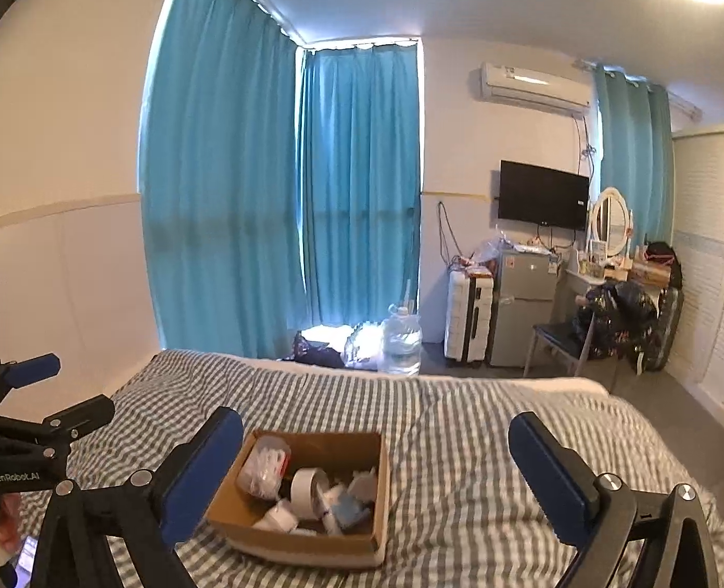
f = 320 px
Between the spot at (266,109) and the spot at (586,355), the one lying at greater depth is the spot at (266,109).
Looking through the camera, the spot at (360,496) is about 0.4 m away.
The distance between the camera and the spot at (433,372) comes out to 2.1 m.
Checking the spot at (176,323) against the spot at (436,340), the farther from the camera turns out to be the spot at (436,340).
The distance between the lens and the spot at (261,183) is 1.9 m.
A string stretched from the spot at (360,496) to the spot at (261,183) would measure 1.9 m.
